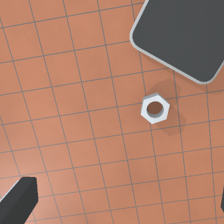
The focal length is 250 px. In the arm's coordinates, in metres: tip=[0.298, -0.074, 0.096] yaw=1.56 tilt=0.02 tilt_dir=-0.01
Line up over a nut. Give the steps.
Nut: pixel (157, 115)
Where the gripper would land: (132, 127)
Offset right in the picture ≈ 0.019 m
Offset up in the picture ≈ 0.012 m
Picture right, in the arm's axes = (cos(yaw), sin(yaw)) = (cos(1.56), sin(1.56)) = (0.011, 1.000)
Picture up, in the arm's axes = (-sin(yaw), cos(yaw)) = (-1.000, 0.011)
Move = offset right × picture right + offset up × picture up = 0.019 × (0.011, 1.000) + 0.012 × (-1.000, 0.011) = (-0.012, 0.019) m
Goal = tip + move = (0.298, -0.074) + (-0.012, 0.019) = (0.286, -0.055) m
Length of the move = √((-0.012)² + 0.019²) = 0.022 m
Lined up to begin with (within 0.02 m)? 0.022 ≥ 0.02, so no
